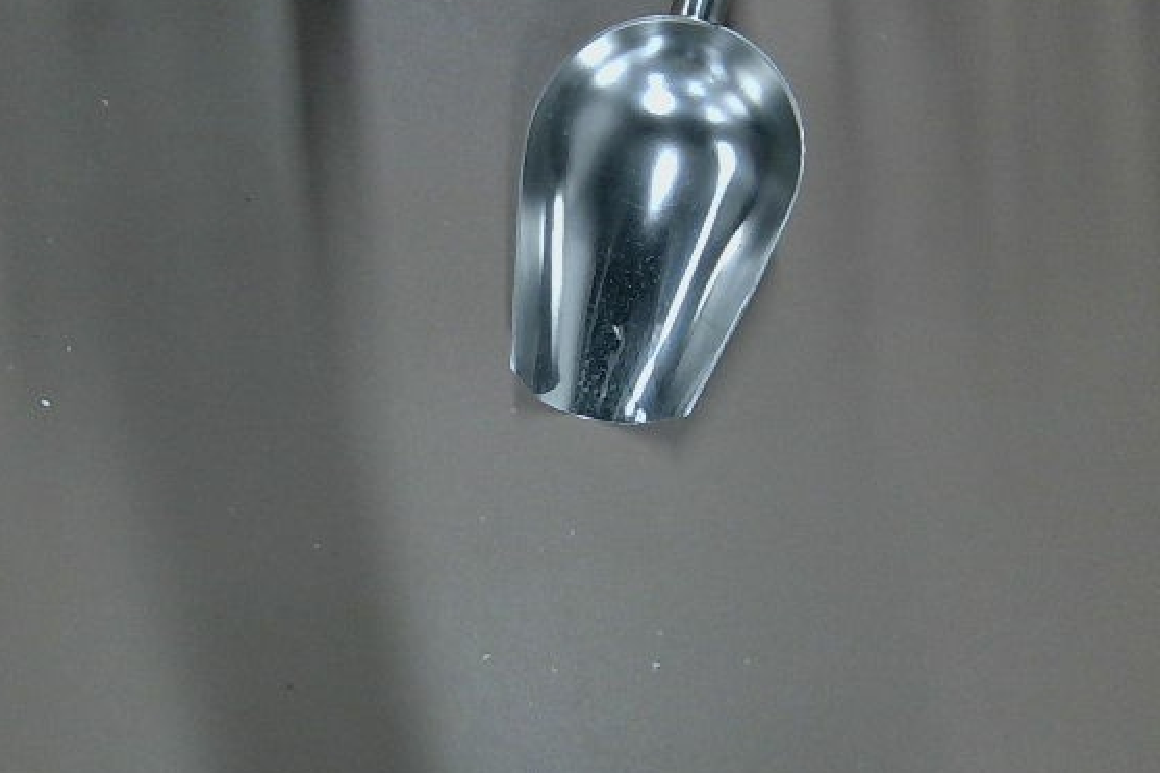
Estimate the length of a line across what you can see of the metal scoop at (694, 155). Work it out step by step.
Physical span ≈ 9.6 cm
Endpoints: (529, 128), (800, 173)
Span in the image = √((800 - 529)² + (173 - 128)²) = 275 px
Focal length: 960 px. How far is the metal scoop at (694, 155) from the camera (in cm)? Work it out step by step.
Depth = focal length · physical span / span in the image = 960 · 9.6 / 275 = 33.5 cm
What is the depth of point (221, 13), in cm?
36.6
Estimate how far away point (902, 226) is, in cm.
37.3
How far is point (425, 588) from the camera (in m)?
0.381
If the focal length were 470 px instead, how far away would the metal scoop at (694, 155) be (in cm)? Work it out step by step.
Depth = focal length · physical span / span in the image = 470 · 9.6 / 275 = 16.4 cm
